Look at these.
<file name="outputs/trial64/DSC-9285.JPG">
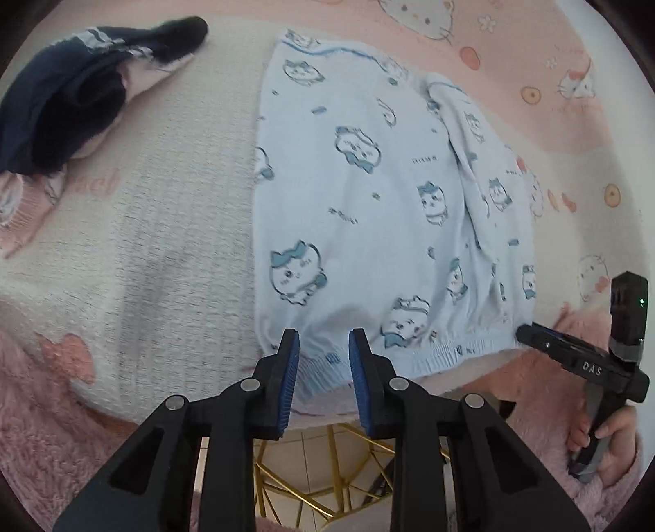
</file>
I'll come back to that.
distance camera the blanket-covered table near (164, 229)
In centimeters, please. 13.7 centimeters
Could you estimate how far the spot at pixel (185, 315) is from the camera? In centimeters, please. 13.4 centimeters
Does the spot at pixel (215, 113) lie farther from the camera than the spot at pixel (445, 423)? yes
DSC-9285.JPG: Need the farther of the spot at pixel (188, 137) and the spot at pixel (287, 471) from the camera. the spot at pixel (287, 471)
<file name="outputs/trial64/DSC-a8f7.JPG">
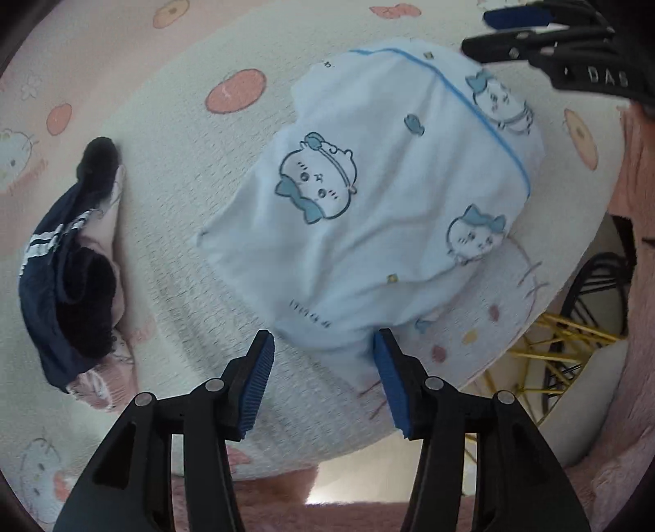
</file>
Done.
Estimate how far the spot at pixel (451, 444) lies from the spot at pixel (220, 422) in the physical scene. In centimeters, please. 6.5 centimeters
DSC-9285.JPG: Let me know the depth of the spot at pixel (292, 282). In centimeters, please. 14.8 centimeters
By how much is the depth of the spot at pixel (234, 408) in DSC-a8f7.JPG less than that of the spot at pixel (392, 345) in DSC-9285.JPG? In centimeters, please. 9.5 centimeters
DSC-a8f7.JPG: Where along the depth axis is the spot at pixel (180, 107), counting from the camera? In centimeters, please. 17.5 centimeters
